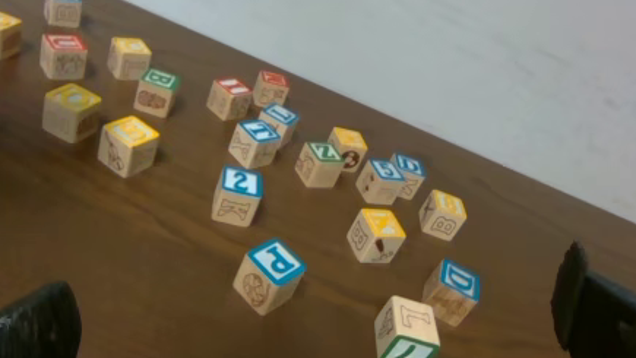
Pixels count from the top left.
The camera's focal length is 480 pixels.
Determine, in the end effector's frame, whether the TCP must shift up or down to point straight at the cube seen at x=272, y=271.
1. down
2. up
1. down
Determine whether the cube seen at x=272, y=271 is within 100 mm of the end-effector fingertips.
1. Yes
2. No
2. No
